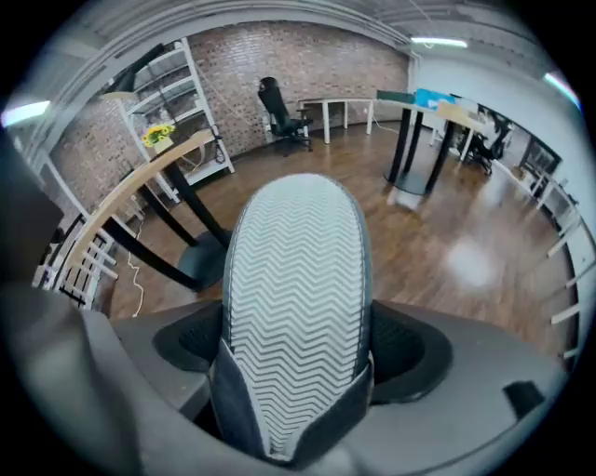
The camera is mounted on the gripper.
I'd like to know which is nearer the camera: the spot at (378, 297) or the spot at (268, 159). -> The spot at (378, 297)
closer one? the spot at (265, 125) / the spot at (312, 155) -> The spot at (312, 155)
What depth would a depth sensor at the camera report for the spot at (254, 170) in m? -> About 1.94 m
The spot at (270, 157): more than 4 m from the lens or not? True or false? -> False
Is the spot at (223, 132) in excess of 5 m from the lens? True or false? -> False
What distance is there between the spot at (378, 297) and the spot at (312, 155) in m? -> About 2.05 m
